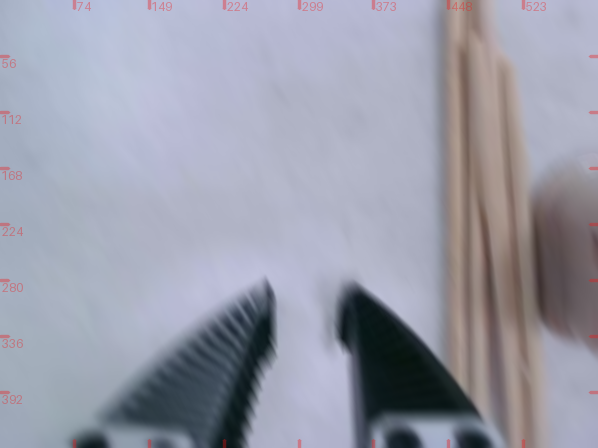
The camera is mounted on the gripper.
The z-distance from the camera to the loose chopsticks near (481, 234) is sixteen centimetres.
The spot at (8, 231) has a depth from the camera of sixteen centimetres.
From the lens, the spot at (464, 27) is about fourteen centimetres away.
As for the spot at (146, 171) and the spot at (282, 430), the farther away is the spot at (282, 430).
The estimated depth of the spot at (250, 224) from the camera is sixteen centimetres.
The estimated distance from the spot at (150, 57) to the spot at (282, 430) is sixteen centimetres.
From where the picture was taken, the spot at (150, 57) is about fifteen centimetres away.
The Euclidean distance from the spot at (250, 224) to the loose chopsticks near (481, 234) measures nine centimetres.
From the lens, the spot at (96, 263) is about sixteen centimetres away.
